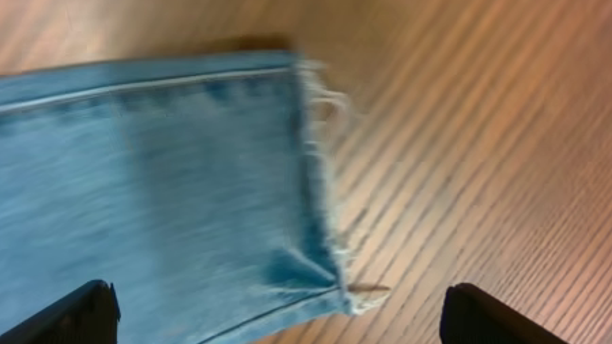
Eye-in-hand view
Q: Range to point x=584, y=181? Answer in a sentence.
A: The estimated depth of point x=584, y=181 from the camera is 0.233 m.
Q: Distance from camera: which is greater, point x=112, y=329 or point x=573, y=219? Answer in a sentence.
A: Of point x=112, y=329 and point x=573, y=219, the one sitting further away is point x=573, y=219.
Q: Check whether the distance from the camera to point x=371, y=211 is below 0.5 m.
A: Yep
